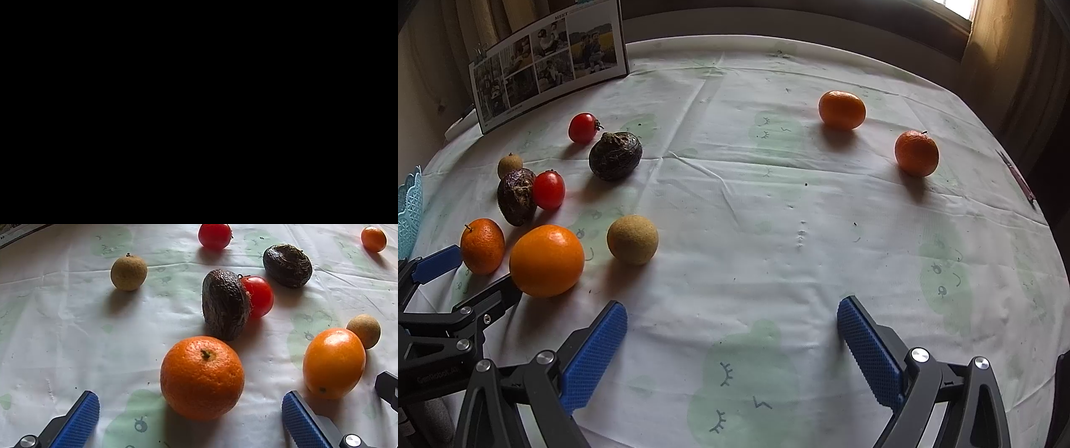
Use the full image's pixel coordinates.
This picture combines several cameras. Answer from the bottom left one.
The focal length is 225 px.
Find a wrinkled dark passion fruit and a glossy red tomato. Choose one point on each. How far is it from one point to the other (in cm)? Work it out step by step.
Wrinkled dark passion fruit: pixel (225, 304), depth ≈ 11.4 cm
Glossy red tomato: pixel (259, 296), depth ≈ 13.2 cm
Difference in the image plane ≈ 2.6 cm
Depth difference = 13.2 − 11.4 = 1.8 cm
Straight-line distance = √(difference in the image plane² + depth difference²) = √(2.6² + 1.8²) = 3.2 cm
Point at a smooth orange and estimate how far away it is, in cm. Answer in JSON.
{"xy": [333, 363], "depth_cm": 9.4}
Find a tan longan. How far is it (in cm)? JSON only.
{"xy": [364, 331], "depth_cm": 12.0}
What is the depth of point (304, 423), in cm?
8.3
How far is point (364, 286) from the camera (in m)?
0.171
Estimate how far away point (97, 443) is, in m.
0.100
